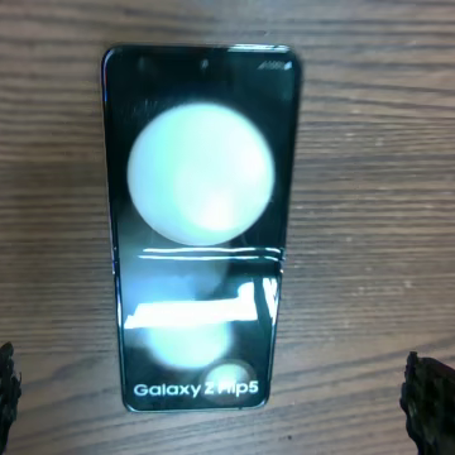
- required jaw opening for the phone seen at x=201, y=101: 70mm.
- depth at the phone seen at x=201, y=101: 145mm.
